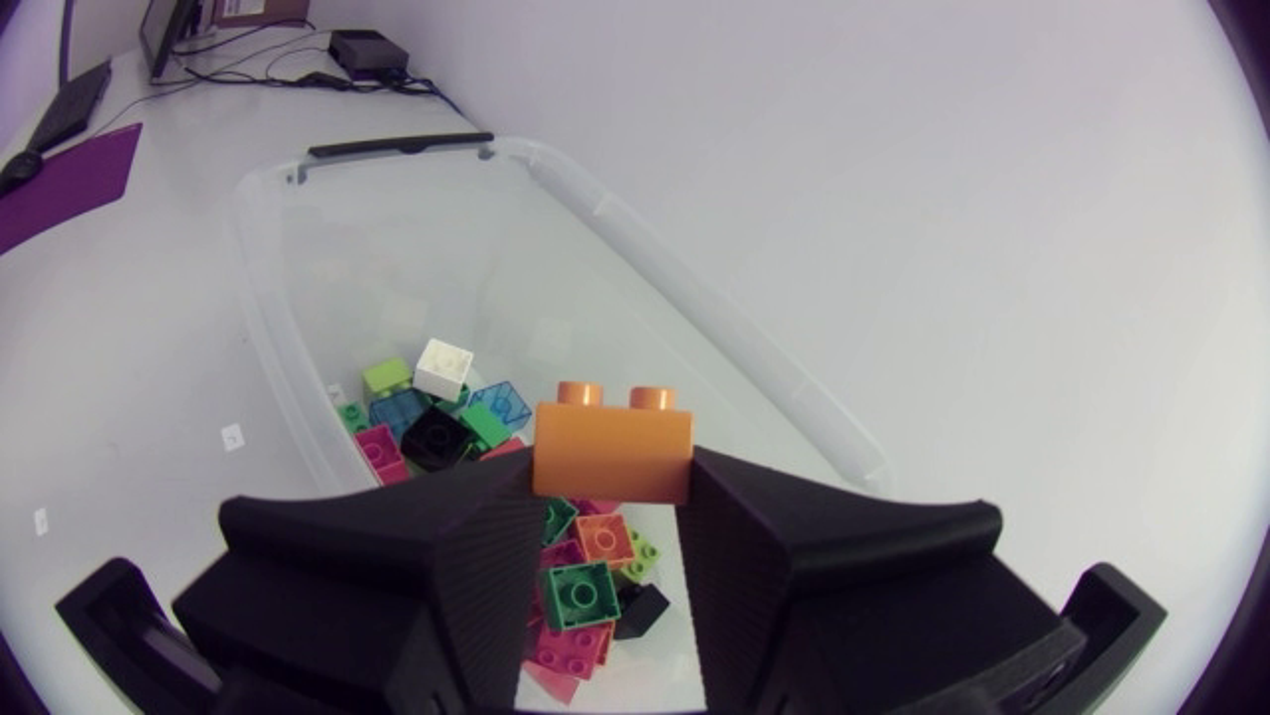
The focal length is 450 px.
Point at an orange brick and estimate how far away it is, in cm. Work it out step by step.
Location: (614, 447)
Edges: (535, 438), (693, 448)
Apparent size = √((693 − 535)² + (448 − 438)²) = 158 px
Actual size ≈ 3.0 cm
Depth = focal length × actual size / apparent size = 450 × 3.0 / 158 = 8.5 cm
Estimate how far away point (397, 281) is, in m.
0.242
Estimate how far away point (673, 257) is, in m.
0.225
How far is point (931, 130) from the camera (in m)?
0.313
